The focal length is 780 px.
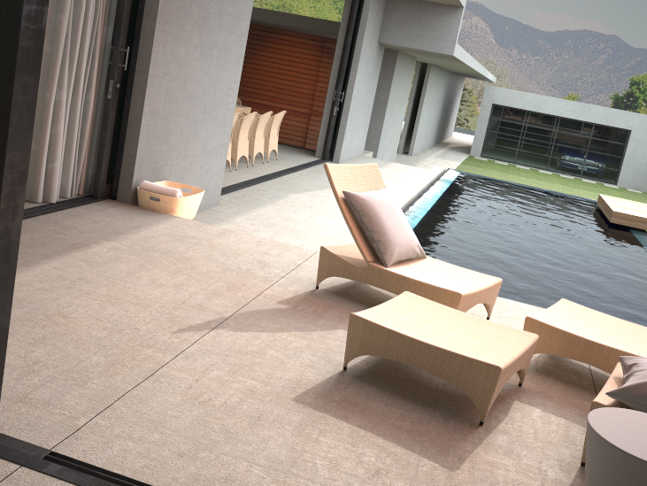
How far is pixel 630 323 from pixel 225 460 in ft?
9.66

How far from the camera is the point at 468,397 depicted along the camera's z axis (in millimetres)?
3916

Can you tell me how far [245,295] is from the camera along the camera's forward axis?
4.78m

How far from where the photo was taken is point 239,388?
3.48m

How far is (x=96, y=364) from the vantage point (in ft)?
11.2

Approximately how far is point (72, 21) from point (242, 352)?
10.8 ft

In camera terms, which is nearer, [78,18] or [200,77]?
[78,18]

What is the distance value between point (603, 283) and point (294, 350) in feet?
18.4

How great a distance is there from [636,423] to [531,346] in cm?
109

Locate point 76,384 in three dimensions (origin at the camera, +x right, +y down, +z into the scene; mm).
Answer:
(-1012, 580, 3198)

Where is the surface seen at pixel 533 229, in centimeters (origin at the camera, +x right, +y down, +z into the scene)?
(301, -20, 1137)

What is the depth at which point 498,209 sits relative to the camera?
12695 mm

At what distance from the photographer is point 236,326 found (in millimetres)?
4232

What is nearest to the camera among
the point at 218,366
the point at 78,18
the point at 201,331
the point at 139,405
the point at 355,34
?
the point at 139,405

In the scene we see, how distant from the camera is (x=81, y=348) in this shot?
3552 millimetres

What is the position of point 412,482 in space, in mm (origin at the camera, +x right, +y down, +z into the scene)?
(331, 895, 2991)

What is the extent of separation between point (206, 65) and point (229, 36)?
572 millimetres

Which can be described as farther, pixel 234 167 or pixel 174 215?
pixel 234 167

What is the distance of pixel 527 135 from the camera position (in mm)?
30263

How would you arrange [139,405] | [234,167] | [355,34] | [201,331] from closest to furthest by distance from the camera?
[139,405] < [201,331] < [234,167] < [355,34]

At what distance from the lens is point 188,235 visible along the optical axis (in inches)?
234

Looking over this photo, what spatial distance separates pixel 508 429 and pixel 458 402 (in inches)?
11.3
